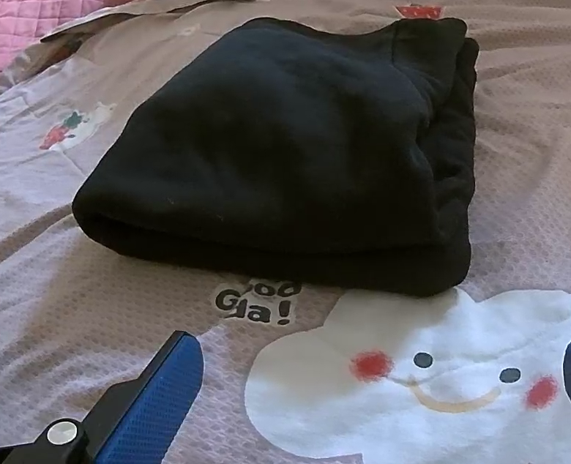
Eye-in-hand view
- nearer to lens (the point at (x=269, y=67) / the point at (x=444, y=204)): point at (x=444, y=204)
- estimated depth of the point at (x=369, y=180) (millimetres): 177
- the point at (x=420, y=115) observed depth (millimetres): 182
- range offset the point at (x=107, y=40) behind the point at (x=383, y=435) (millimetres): 464
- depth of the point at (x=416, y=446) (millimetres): 133
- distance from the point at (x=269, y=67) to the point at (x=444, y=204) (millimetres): 129
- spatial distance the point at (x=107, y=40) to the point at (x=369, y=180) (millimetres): 592
